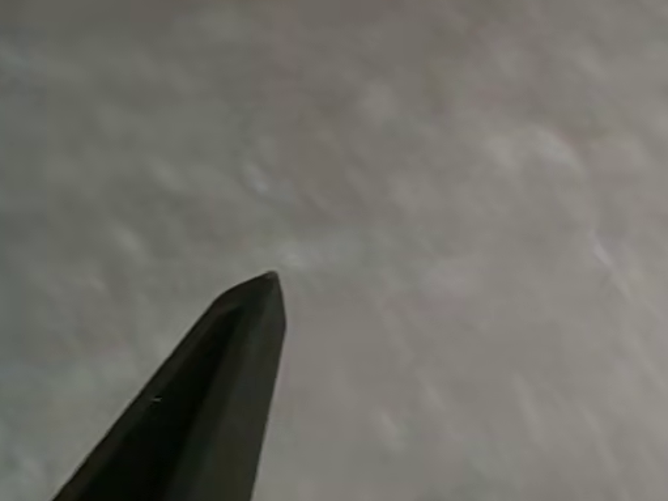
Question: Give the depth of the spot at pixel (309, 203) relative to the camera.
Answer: Seen from the camera, the spot at pixel (309, 203) lies at a depth of 36.7 centimetres.

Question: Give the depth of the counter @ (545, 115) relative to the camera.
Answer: Seen from the camera, the counter @ (545, 115) lies at a depth of 40.1 centimetres.

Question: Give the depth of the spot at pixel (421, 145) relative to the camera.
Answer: Seen from the camera, the spot at pixel (421, 145) lies at a depth of 38.9 centimetres.

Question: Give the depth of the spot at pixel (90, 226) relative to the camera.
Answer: Seen from the camera, the spot at pixel (90, 226) lies at a depth of 36.1 centimetres.

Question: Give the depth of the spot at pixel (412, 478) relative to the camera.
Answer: Seen from the camera, the spot at pixel (412, 478) lies at a depth of 27.8 centimetres.

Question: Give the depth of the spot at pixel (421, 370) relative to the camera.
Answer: Seen from the camera, the spot at pixel (421, 370) lies at a depth of 30.8 centimetres.

